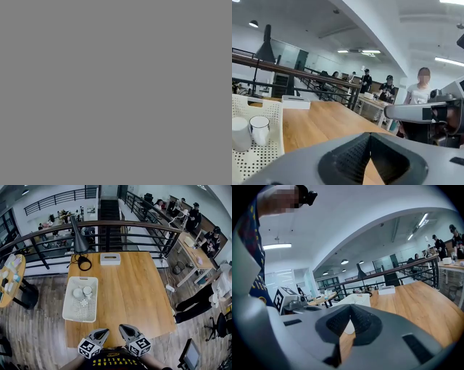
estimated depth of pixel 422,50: 2.85 m
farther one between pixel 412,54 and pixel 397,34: pixel 412,54
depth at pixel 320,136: 0.45 m
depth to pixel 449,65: 2.52 m
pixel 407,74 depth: 3.85 m
